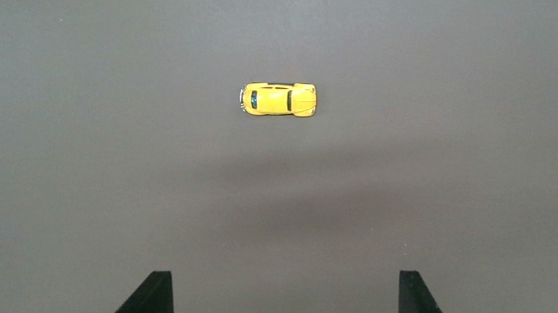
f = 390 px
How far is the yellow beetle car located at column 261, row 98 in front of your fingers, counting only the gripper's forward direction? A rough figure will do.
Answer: 0.39 m from the fingertips.
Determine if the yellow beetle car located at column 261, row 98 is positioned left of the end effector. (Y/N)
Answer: Y
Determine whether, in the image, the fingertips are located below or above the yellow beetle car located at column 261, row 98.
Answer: The fingertips appear below the yellow beetle car located at column 261, row 98 in the image.
